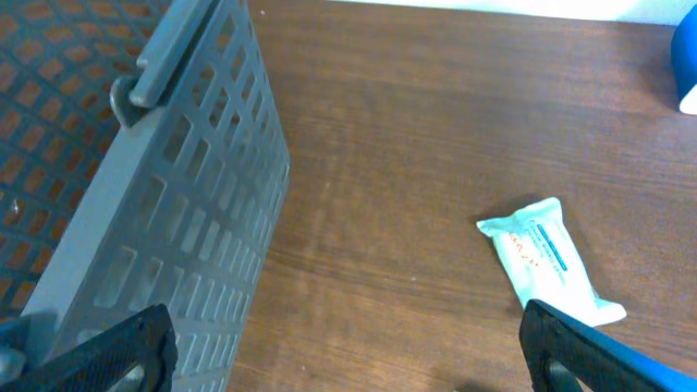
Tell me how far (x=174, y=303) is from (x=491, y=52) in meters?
0.480

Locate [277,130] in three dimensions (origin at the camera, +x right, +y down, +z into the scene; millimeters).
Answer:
(-73, -67, 352)

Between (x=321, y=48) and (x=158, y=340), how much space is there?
19.96 inches

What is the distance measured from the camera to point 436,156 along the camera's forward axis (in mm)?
429

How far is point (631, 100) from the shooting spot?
424 mm

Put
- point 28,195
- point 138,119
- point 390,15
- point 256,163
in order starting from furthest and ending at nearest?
1. point 390,15
2. point 28,195
3. point 256,163
4. point 138,119

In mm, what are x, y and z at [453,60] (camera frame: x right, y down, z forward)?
(142, -188, 484)

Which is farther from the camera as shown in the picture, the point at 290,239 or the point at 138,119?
the point at 290,239

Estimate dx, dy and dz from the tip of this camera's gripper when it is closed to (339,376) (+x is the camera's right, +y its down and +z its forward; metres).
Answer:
(-0.010, 0.142, 0.250)

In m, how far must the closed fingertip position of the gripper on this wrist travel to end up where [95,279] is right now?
0.102

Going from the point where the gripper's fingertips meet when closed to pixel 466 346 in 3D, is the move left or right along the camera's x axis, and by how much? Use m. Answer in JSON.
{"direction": "right", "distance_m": 0.114}

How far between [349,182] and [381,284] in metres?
0.128

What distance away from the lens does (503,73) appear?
46.4cm

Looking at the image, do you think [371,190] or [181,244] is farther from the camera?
[371,190]

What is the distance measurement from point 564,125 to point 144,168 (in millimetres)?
448

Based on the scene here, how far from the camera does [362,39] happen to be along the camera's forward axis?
522 mm

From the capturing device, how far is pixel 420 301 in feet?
1.193

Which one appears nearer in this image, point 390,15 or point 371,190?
point 371,190

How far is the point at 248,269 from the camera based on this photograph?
345mm

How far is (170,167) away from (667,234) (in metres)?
0.456

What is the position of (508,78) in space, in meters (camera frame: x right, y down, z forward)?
(0.206, -0.155, 0.460)

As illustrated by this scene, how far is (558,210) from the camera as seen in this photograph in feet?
1.212

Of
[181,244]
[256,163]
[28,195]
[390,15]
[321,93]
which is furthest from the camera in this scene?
[390,15]

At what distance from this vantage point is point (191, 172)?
0.670ft

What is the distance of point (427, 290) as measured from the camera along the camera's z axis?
1.205ft

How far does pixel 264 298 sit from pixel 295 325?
4.6 cm

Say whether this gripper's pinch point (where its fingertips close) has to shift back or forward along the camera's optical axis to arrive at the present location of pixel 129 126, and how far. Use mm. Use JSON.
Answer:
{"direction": "forward", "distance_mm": 49}
